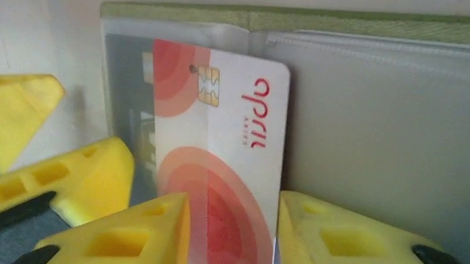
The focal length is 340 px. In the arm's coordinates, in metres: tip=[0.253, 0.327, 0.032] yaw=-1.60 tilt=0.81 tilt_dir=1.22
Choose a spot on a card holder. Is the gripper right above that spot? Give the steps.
Card holder: pixel (301, 19)
Where the gripper would land: (252, 199)
Error right in the picture ≈ 0.009 m
Error up in the picture ≈ 0.051 m
Picture right, in the arm's axes = (cos(yaw), sin(yaw)) = (cos(-1.60), sin(-1.60)) = (-0.029, -1.000)
Picture up, in the arm's axes = (-sin(yaw), cos(yaw)) = (1.000, -0.029)
Move = error right × picture right + error up × picture up = 0.009 × (-0.029, -1.000) + 0.051 × (1.000, -0.029) = (0.051, -0.010) m
Goal = tip + move = (0.253, 0.327) + (0.051, -0.010) = (0.304, 0.317) m
Length of the move = √(0.051² + (-0.010)²) = 0.052 m
Lined up (within 0.02 m)? 0.052 ≥ 0.02, so no
